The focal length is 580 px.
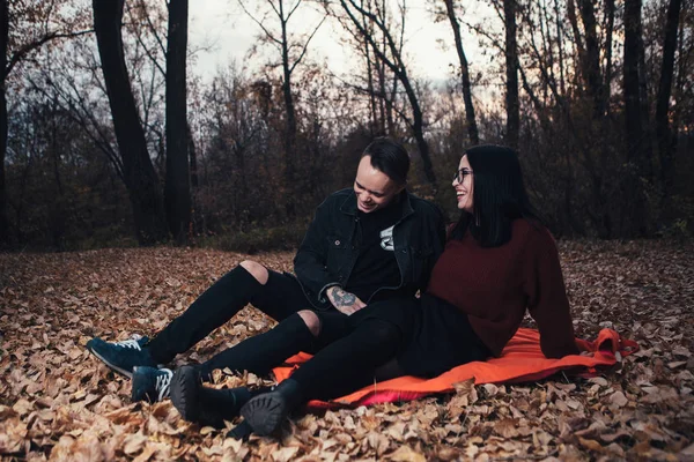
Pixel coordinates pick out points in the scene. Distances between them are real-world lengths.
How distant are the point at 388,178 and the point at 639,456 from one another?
5.52 feet

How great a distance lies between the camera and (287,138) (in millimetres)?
19906

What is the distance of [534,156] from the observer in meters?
11.8

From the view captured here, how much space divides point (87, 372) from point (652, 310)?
4599 mm

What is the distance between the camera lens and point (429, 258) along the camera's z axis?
3164mm

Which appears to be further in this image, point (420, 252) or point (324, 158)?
point (324, 158)

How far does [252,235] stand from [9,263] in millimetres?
7197

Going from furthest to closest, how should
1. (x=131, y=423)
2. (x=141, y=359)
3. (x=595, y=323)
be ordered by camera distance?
1. (x=595, y=323)
2. (x=141, y=359)
3. (x=131, y=423)

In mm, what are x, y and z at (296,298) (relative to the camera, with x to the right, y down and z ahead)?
(-277, 373, 3172)

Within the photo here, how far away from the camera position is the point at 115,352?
289cm

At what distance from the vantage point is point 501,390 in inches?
111

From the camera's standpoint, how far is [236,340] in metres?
4.08

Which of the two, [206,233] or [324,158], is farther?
[324,158]

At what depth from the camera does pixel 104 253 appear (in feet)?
33.6

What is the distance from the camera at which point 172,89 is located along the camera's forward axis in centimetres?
1329

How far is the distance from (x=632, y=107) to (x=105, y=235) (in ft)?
56.4

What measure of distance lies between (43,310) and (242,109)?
19.6 metres

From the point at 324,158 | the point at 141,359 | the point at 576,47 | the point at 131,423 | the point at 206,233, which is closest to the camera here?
the point at 131,423

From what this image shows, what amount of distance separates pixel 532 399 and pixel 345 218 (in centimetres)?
136

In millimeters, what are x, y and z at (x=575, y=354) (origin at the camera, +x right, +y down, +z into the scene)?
(1212, 653, 3053)

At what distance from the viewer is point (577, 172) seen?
11383mm

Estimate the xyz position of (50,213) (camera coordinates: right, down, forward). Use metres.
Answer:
(-8.71, -0.53, 16.89)

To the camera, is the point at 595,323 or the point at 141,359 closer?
the point at 141,359
